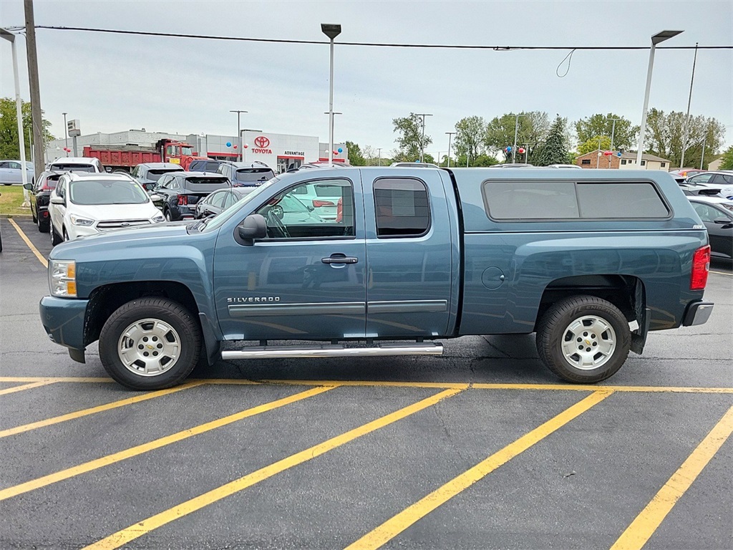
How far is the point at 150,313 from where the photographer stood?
4746mm

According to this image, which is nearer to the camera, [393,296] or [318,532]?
[318,532]

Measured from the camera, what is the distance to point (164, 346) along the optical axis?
4.85 m

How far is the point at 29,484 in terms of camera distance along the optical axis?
3.44 meters

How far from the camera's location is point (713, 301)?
9039 millimetres

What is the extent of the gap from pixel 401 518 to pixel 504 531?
555mm

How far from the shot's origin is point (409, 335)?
5.07 m

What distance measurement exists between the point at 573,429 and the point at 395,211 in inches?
87.9

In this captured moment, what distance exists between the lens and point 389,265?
4789 millimetres

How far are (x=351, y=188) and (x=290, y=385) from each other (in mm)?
1832

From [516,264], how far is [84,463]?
3.59 meters

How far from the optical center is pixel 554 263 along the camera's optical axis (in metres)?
4.92

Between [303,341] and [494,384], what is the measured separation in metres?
2.16

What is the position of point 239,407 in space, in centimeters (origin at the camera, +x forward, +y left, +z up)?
(461, 103, -107)

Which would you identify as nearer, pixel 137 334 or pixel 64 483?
pixel 64 483

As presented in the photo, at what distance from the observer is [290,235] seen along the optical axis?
485 cm

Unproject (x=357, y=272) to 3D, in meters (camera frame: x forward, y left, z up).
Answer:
(4.78, 0.07, 0.02)

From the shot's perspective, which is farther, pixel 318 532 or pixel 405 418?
pixel 405 418

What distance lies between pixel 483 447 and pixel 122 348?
120 inches

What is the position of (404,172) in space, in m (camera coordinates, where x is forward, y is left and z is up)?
(5.07, -0.34, 0.90)

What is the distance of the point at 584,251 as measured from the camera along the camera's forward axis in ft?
16.2
